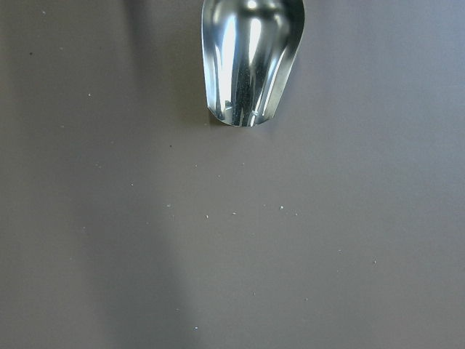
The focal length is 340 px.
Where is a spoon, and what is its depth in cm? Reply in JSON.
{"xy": [251, 36], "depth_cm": 32.6}
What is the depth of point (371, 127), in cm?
36.1
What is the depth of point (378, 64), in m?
0.357
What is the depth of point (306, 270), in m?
0.366
